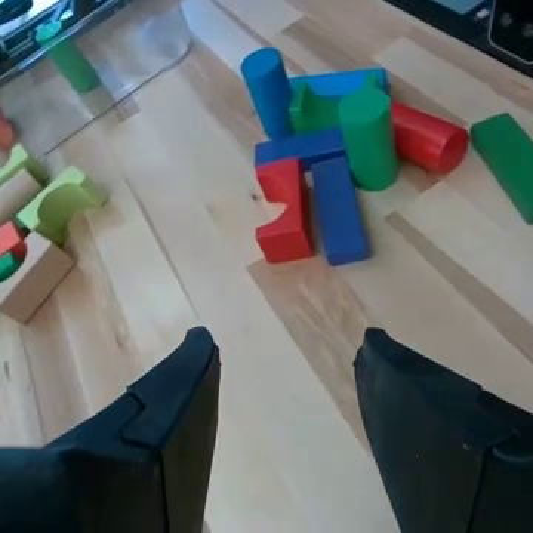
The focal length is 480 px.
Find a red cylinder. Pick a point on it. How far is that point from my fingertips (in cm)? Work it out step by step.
Where the fingertips would meet: at (286, 354), depth ~ 11.0 cm
Red cylinder: at (433, 139), depth ~ 28.6 cm
Ahead = object depth - fingertip depth = 28.6 - 11.0 = 17.6 cm
Right of the fingertips ~ 10.5 cm
Down from the fingertips ~ -9.8 cm
Total distance = sqrt(ahead**2 + right**2 + down**2) = sqrt(17.6**2 + 10.5**2 + (-9.8)**2) = 22.7 cm
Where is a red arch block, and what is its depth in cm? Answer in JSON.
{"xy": [285, 236], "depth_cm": 28.5}
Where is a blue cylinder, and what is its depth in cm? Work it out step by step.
Location: (261, 67)
Edge pixels: (256, 50), (285, 136)
Size in pixels = sqrt((285 - 256)**2 + (136 - 50)**2) = 91 px
Physical size ~ 6.3 cm
Distance from the camera = focal length * physical size / size in pixels = 480 * 6.3 / 91 = 33.2 cm
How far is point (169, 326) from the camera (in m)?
0.31
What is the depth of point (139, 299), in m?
0.33
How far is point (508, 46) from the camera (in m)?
0.32
